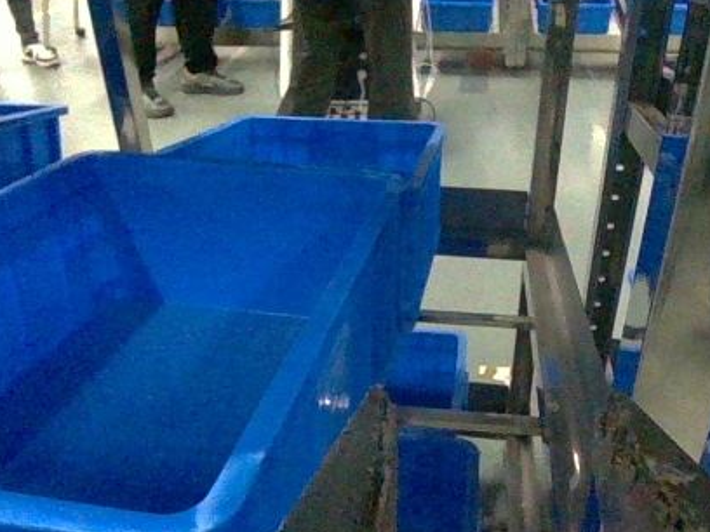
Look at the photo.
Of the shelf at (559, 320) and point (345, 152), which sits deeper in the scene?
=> Point (345, 152), it's more distant.
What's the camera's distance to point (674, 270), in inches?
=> 10.2 in, roughly.
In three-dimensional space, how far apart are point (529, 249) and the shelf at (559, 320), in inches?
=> ~9.0 in
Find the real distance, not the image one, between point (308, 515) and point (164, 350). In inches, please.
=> About 24.5 in, straight-line.
